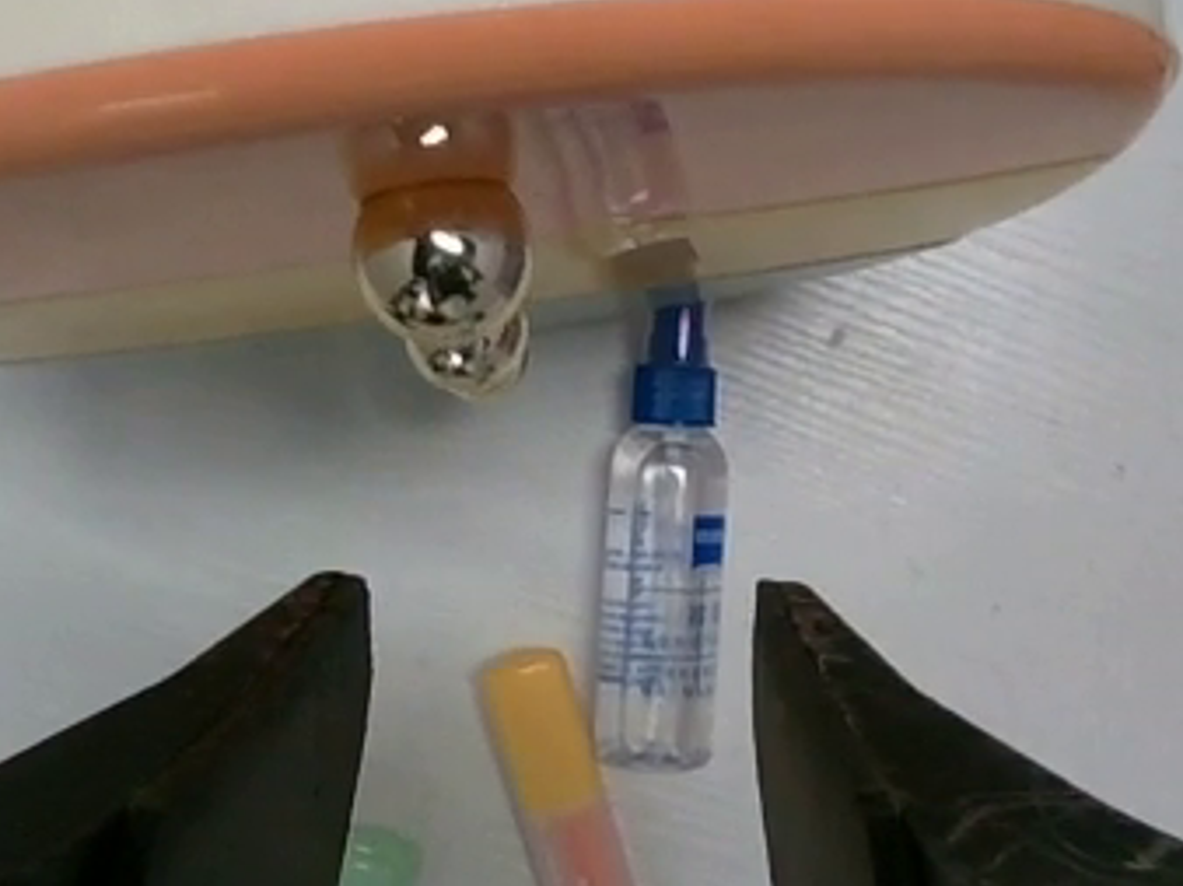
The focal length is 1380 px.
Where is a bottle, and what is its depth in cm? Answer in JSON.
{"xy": [663, 530], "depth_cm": 36.1}
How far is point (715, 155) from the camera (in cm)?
17.2
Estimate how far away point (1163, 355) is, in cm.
39.2
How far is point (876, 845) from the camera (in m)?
0.08
